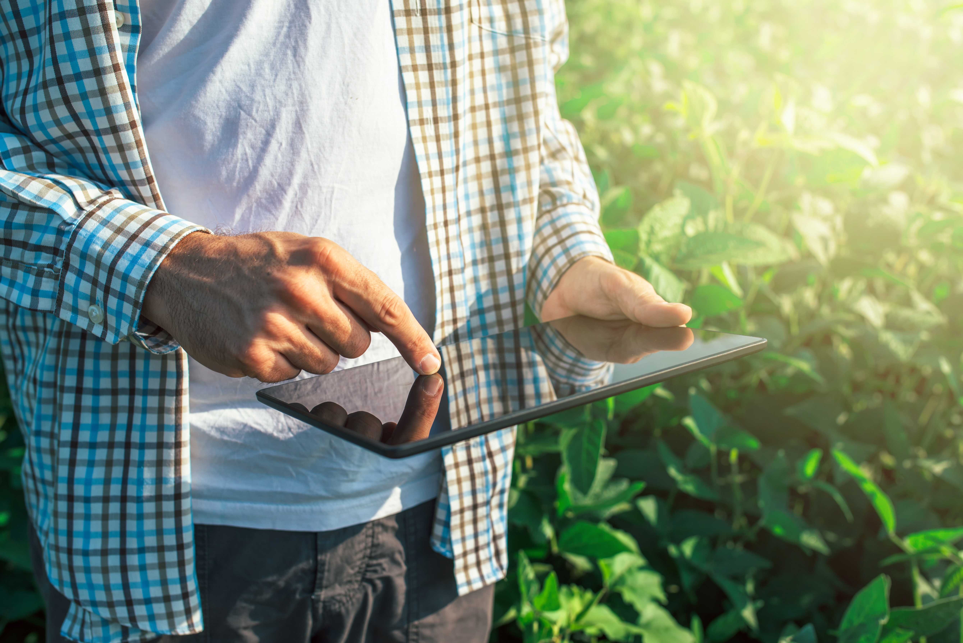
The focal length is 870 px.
Operator: Please determine how far apart the black tablet at (500, 383) and the shirt cuff at (117, 269) are. Reply in plain English.
Robot: I'd say 22.2 cm.
Operator: Okay, and how long is the black tablet at (500, 383)? Reply in plain English.
Robot: Around 28.6 cm, longest side.
